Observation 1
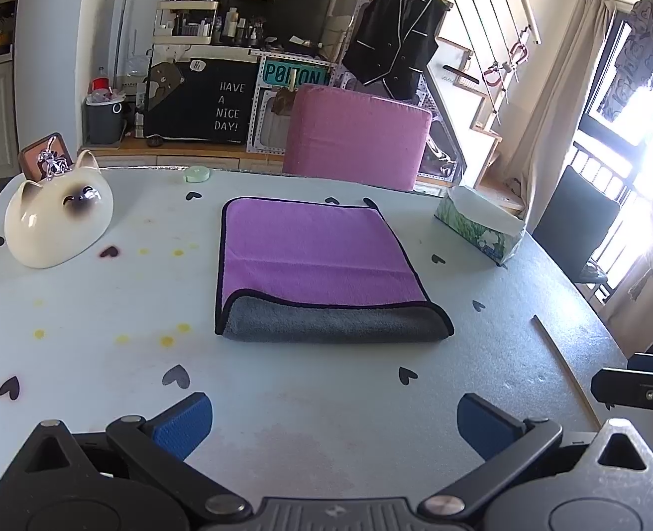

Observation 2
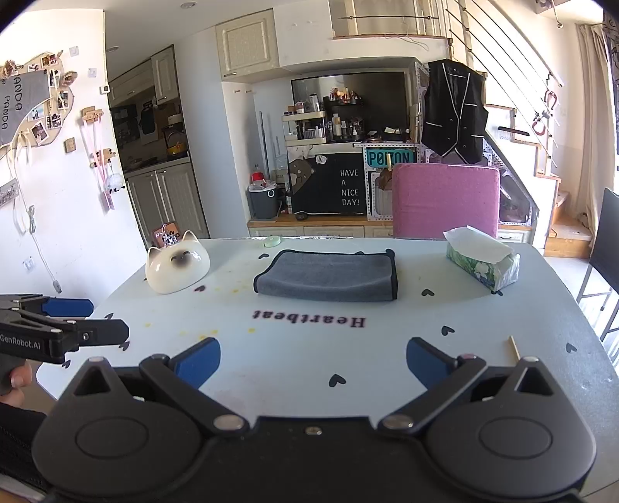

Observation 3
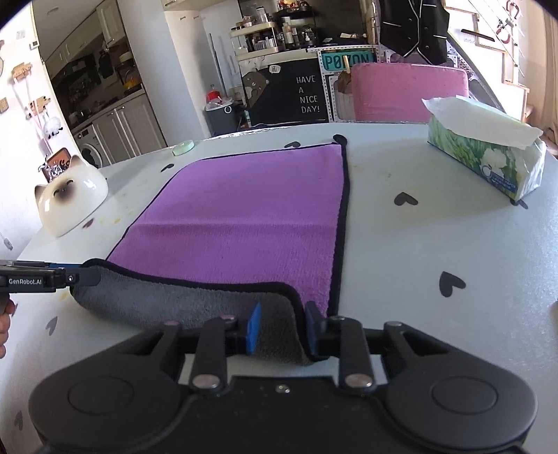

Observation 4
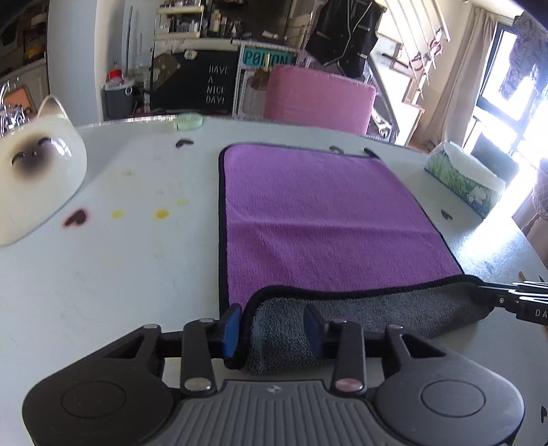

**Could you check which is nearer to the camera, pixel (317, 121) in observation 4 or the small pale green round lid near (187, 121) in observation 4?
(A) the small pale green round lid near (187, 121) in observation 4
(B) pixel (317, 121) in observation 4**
A

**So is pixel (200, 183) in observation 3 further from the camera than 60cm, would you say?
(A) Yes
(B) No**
B

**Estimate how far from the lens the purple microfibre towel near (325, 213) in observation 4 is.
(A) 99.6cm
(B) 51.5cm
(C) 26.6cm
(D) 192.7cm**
C

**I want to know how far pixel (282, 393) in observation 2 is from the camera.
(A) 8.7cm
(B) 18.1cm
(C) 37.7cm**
C

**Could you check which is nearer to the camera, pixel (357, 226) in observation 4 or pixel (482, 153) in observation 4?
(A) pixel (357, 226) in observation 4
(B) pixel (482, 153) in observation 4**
A

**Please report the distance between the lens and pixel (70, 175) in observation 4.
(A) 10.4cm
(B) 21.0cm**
B

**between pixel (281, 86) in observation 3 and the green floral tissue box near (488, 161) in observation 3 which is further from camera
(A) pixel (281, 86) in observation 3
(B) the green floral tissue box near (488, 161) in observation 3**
A

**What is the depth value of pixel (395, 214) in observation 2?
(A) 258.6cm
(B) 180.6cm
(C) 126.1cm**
B

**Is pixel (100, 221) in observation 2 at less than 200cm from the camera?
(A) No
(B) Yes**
B

